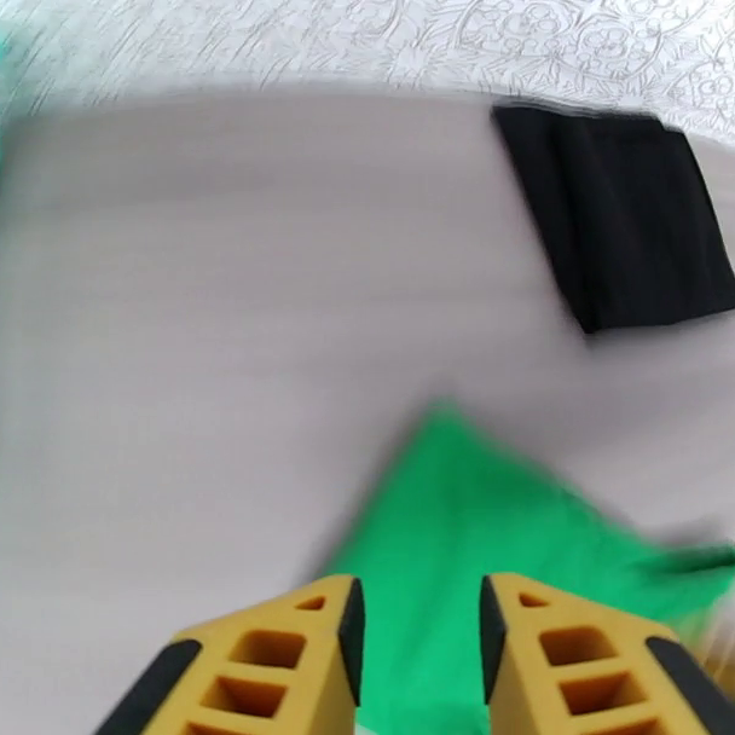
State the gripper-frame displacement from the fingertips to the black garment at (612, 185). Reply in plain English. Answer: Estimate: 17.5 cm to the right, 3.7 cm up and 35.1 cm forward.
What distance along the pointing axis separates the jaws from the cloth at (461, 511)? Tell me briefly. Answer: Looks like 18.3 cm.
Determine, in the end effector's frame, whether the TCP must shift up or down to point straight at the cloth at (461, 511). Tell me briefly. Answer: Move down.
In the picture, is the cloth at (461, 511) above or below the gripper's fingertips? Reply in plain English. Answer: In the picture, the cloth at (461, 511) is above the gripper's fingertips.
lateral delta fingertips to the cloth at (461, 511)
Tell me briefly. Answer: Maybe 3.5 cm to the right.
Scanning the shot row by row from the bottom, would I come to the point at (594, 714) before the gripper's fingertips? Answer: Yes.
